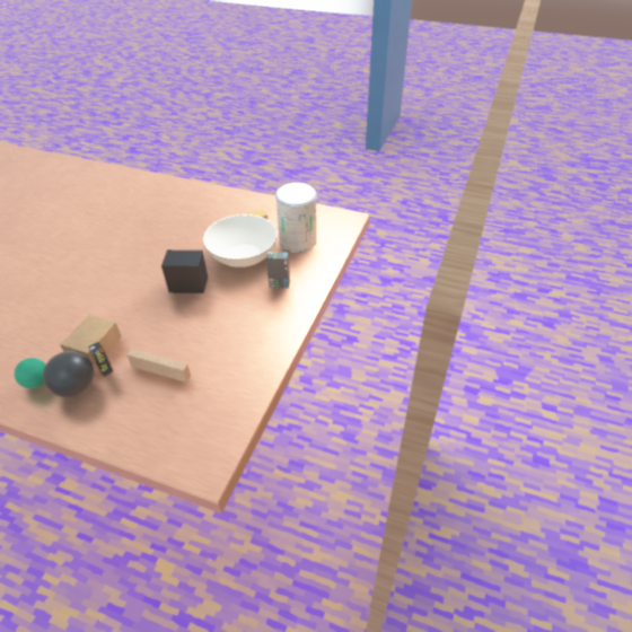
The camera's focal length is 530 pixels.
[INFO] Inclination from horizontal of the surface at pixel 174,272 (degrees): 90
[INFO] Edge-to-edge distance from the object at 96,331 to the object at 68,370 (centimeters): 0.8
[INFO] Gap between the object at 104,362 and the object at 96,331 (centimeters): 1.3
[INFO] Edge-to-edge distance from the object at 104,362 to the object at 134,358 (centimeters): 2.6
